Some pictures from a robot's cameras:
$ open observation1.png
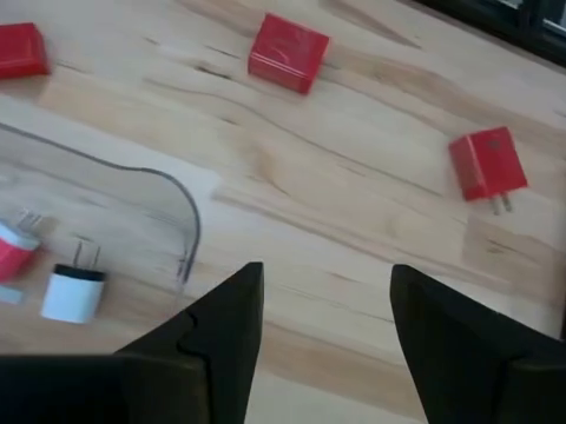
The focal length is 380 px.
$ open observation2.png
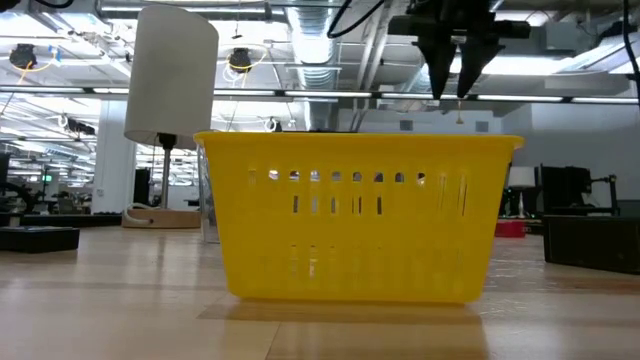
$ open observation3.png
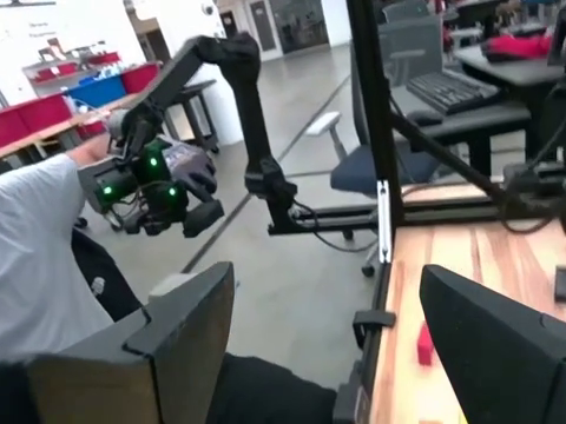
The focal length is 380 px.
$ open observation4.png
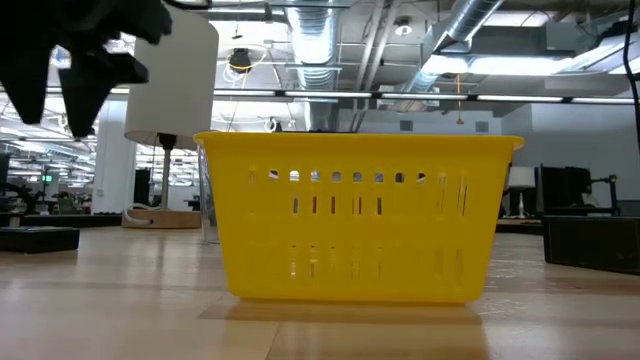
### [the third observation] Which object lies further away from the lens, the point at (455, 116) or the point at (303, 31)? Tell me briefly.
It's the point at (303, 31).

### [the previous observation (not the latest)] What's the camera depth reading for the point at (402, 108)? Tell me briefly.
It's roughly 128.8 centimeters from the lens.

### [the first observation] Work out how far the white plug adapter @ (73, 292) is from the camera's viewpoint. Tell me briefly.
25.2 centimeters, roughly.

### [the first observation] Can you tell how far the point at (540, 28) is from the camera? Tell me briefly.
I'd say 35.7 centimeters.

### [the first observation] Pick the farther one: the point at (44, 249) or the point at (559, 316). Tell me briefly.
The point at (559, 316) is deeper.

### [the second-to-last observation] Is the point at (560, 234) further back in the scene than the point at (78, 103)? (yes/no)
No.

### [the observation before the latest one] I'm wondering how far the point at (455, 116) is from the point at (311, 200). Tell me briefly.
Around 187.5 centimeters, point to point.

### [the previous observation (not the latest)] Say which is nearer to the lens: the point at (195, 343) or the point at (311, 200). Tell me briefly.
The point at (195, 343) is in front.

